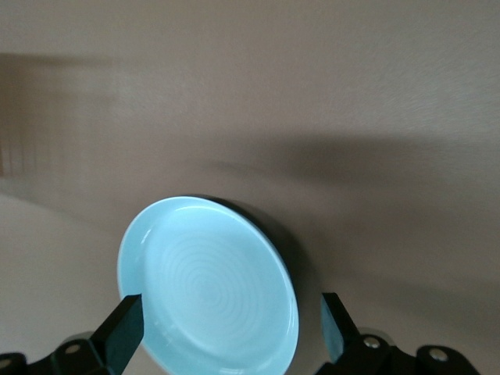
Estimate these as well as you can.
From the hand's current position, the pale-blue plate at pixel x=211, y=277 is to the left.
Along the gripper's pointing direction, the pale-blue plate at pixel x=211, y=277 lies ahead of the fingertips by 4.4 inches.
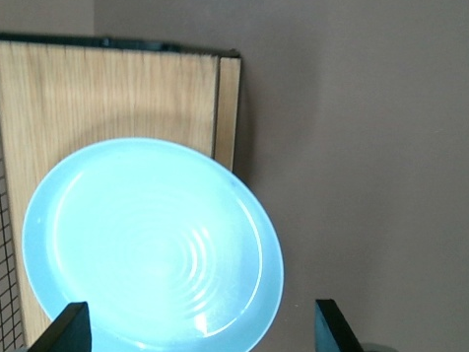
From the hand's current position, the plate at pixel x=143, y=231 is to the left.
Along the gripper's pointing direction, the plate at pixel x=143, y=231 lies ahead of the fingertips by 4.1 inches.
